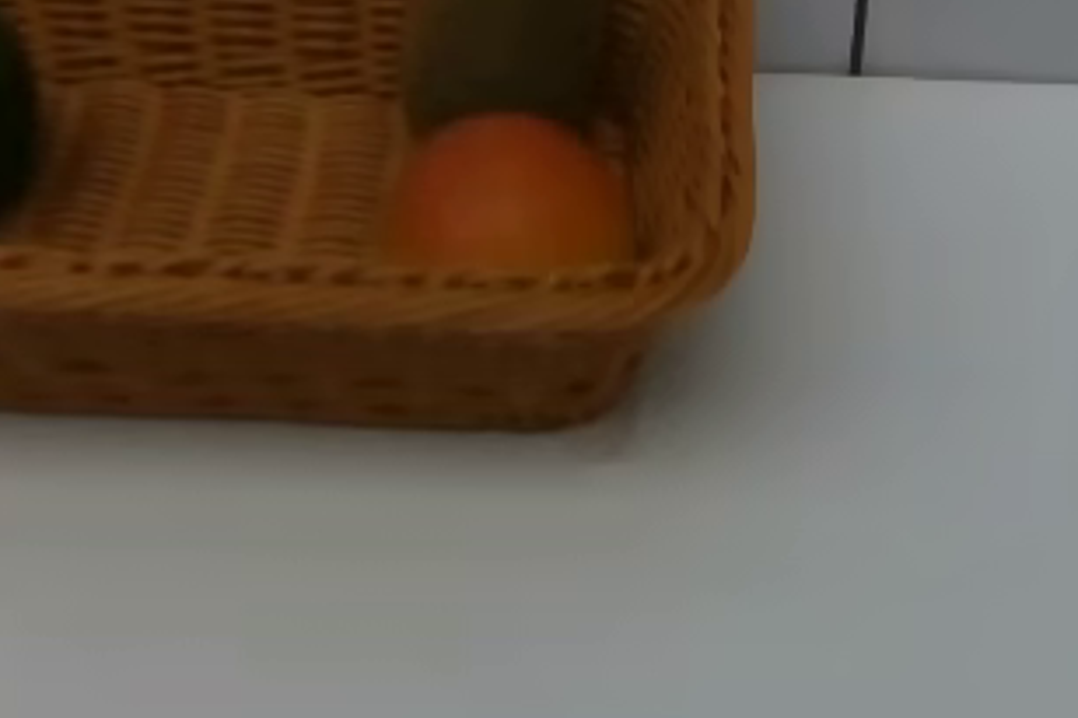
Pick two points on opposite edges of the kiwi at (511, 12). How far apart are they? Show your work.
True span ≈ 5.4 cm
Edges: (414, 12), (603, 12)
Apparent span = 603 - 414 = 189 px
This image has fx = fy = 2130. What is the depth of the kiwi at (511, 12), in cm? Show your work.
Distance = focal length · true span / apparent span = 2130 · 5.4 / 189 = 60.9 cm
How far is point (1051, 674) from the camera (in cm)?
51.7
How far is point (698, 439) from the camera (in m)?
0.570
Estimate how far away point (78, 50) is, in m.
0.661
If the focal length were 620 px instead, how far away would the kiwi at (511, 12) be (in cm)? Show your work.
Distance = focal length · true span / apparent span = 620 · 5.4 / 189 = 17.7 cm
